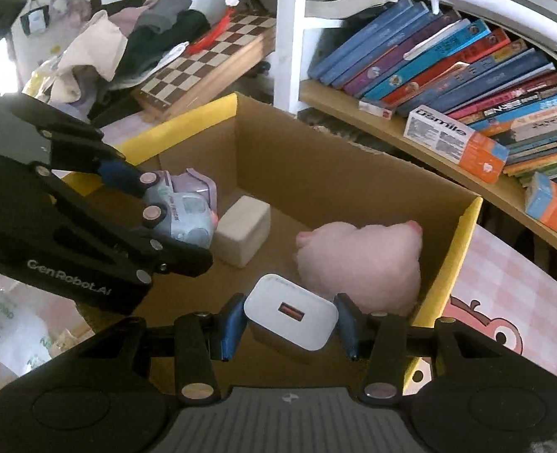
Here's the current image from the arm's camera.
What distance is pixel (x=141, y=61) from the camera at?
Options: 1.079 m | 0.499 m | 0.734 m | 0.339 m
0.499 m

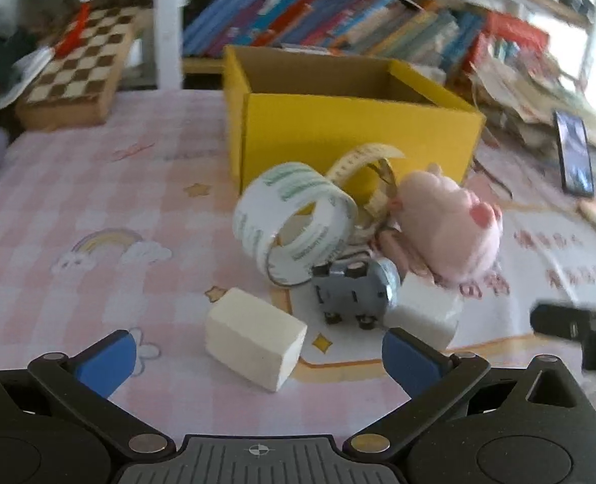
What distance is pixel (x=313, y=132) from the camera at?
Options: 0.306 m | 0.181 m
0.306 m

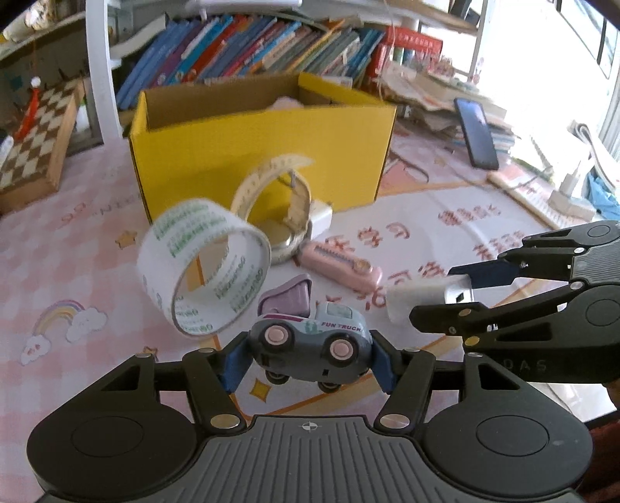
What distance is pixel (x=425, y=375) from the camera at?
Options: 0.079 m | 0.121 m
0.079 m

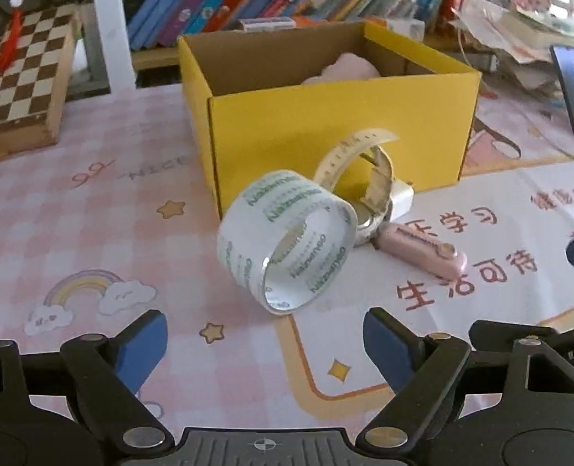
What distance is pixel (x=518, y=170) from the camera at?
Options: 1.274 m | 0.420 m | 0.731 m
0.420 m

